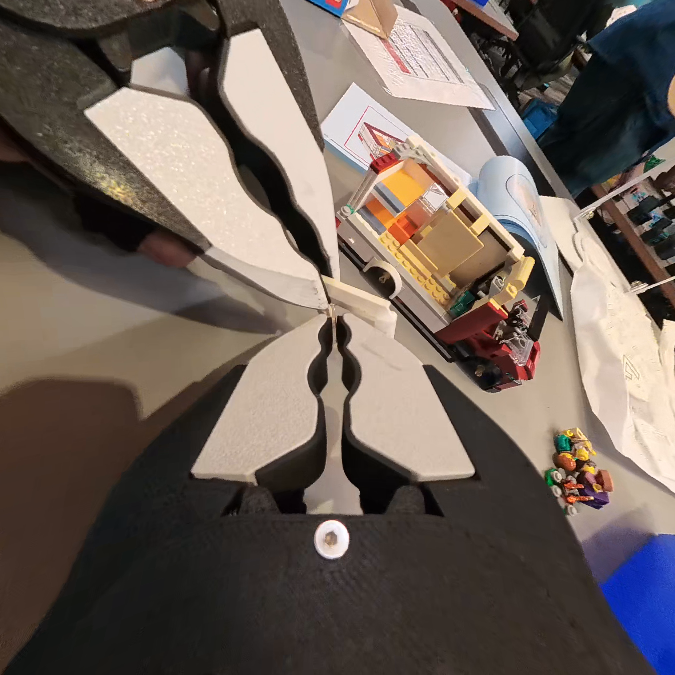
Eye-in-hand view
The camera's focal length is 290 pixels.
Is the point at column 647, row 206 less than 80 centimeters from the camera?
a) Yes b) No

b) No

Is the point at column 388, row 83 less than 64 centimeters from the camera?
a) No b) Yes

b) Yes

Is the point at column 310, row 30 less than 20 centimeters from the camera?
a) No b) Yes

a) No

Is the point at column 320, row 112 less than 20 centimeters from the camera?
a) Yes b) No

b) No

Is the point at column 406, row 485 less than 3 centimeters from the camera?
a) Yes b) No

b) No

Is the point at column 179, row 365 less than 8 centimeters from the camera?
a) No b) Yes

a) No

